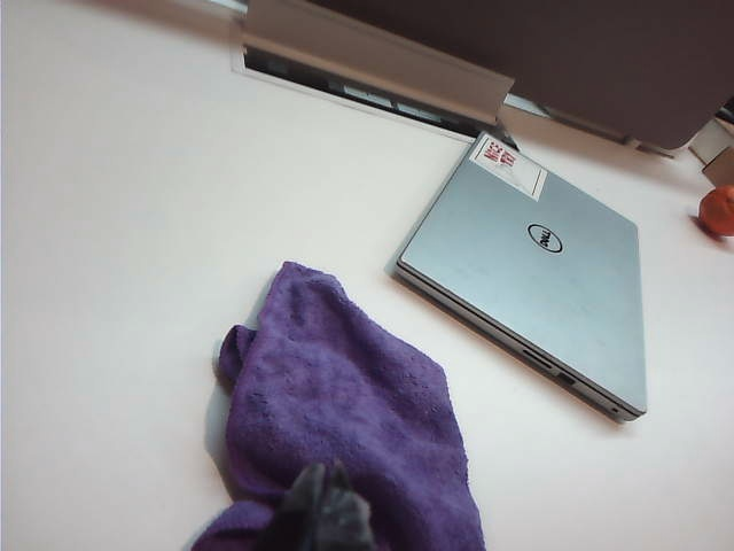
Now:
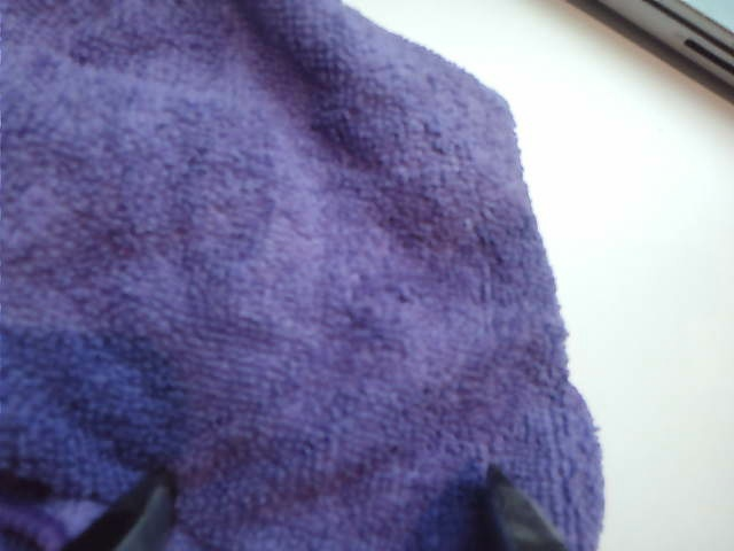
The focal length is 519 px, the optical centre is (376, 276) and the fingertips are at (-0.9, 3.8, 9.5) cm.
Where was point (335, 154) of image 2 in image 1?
[376, 382]
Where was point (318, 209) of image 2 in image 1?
[372, 399]
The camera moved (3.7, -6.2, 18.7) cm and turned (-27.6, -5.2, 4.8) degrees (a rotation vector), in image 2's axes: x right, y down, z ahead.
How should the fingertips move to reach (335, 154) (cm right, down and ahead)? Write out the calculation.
In image 1: (376, 382)
Lens distortion: small
Without the rotation = (376, 382) rotated by (27.6, 5.2, -4.8) degrees = (423, 124)
Disparity in x = 423 − 335 = 88 px
Pixels from centre = 423 − 376 = 47 px
Depth = (focal length × move right − pixels from centre × move ahead) / disparity = (519 × 3.7 − 47 × 18.7) / 88 = (1920.3 − 878.9) / 88 = 1041.4 / 88 = 11.8 cm
Right of the camera = (x − centre x) × depth / focal length = (335 − 376) × 11.8 / 519 = -0.9 cm
Down from the camera = (y − centre y) × depth / focal length = (154 − 276) × 11.8 / 519 = -2.8 cm
Offset = (right, down, depth) − fingertips = (-0.9, -2.8, 11.8) − (-0.9, 3.8, 9.5) = (0.0, -6.6, 2.3) cm
Would the fingertips close on that exact spot? no
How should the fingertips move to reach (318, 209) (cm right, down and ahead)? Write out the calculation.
In image 1: (372, 399)
Lens distortion: small
Without the rotation = (372, 399) rotated by (27.6, 5.2, -4.8) degrees = (420, 142)
Disparity in x = 420 − 318 = 102 px
Pixels from centre = 420 − 376 = 44 px
Depth = (focal length × move right − pixels from centre × move ahead) / disparity = (519 × 3.7 − 44 × 18.7) / 102 = (1920.3 − 822.8) / 102 = 1097.5 / 102 = 10.8 cm
Right of the camera = (x − centre x) × depth / focal length = (318 − 376) × 10.8 / 519 = -1.2 cm
Down from the camera = (y − centre y) × depth / focal length = (209 − 276) × 10.8 / 519 = -1.4 cm
Offset = (right, down, depth) − fingertips = (-1.2, -1.4, 10.8) − (-0.9, 3.8, 9.5) = (-0.3, -5.2, 1.3) cm
Would the fingertips close on that exact spot? no
